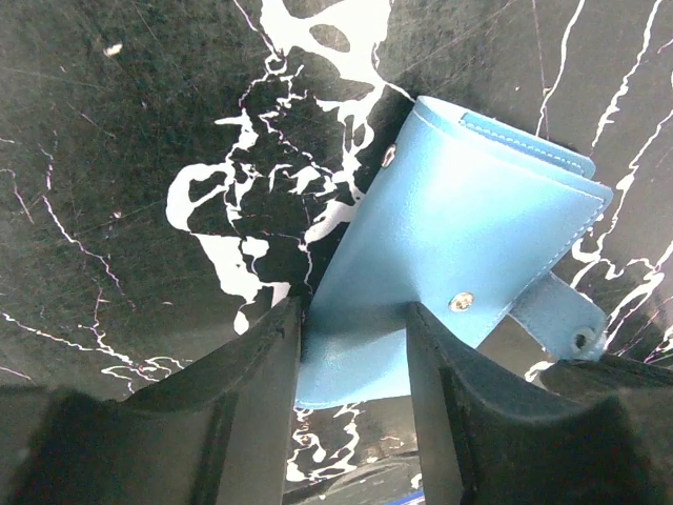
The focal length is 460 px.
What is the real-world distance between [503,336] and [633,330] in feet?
0.347

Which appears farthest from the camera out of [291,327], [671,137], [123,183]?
[671,137]

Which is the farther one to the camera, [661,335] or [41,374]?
[661,335]

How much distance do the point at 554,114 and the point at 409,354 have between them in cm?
8.3

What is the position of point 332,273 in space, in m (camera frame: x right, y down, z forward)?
(-0.001, 0.006, 0.138)

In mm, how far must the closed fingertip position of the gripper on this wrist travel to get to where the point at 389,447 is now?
146

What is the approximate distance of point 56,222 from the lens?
108 mm

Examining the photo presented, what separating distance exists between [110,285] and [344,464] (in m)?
0.183

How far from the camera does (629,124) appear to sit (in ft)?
0.466

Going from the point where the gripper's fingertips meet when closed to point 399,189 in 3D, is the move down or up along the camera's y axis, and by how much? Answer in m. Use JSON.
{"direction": "up", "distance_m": 0.035}

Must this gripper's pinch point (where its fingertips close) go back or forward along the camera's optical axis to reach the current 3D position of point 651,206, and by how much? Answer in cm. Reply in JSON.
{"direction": "forward", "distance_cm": 2.8}

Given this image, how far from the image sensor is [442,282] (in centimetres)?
13.8

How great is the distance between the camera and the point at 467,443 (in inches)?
2.51

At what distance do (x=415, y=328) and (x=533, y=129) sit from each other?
69 millimetres

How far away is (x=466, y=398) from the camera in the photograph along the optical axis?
2.84 inches

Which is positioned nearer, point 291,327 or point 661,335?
point 291,327

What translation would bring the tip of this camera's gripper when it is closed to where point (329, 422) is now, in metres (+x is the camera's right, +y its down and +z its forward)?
(-0.008, 0.062, 0.066)

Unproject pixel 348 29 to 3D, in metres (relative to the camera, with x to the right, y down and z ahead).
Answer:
(0.003, -0.048, 0.098)

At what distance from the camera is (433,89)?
0.372ft

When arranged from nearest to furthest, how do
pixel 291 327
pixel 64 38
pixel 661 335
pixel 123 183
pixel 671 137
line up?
pixel 64 38
pixel 123 183
pixel 291 327
pixel 671 137
pixel 661 335

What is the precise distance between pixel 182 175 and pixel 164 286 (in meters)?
0.037

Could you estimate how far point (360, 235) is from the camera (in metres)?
0.128

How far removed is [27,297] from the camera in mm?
119

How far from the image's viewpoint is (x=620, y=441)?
0.105 ft

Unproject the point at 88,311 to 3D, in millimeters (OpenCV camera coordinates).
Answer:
(-68, 16, 128)

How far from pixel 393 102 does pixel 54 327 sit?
11.0 cm

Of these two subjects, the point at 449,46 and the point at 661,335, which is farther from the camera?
the point at 661,335
